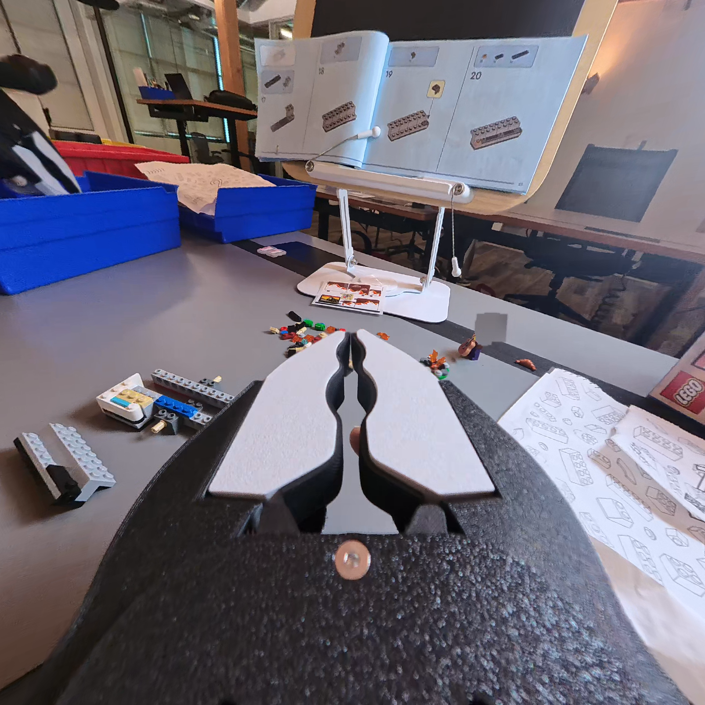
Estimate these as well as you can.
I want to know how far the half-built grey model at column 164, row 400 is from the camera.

about 21.7 cm

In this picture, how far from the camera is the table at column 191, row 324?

about 33.9 cm

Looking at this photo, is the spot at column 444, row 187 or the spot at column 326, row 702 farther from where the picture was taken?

the spot at column 444, row 187

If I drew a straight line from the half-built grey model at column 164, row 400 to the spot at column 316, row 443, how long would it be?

about 19.3 cm

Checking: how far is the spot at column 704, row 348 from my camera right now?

about 26.7 cm

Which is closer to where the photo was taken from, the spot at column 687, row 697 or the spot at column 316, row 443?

the spot at column 316, row 443

